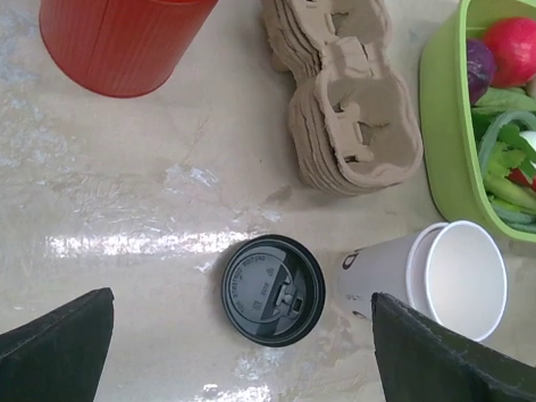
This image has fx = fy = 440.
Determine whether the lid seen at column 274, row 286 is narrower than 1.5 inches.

no

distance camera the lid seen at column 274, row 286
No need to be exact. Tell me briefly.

About 15 inches.

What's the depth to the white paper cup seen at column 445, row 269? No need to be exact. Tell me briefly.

The camera is 14 inches from the white paper cup seen at column 445, row 269.

